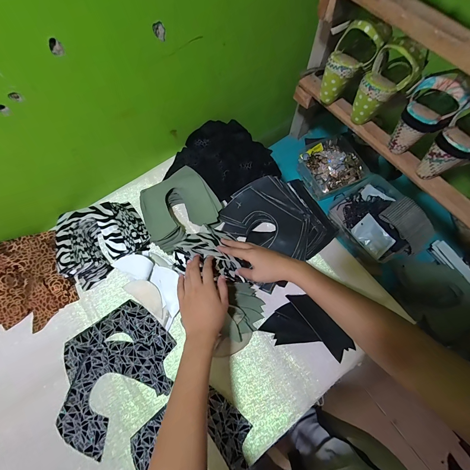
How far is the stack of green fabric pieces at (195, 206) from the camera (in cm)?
56.3
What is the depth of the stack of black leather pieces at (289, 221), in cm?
55.1
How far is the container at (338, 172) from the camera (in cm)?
74.1
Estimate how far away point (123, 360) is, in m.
0.469
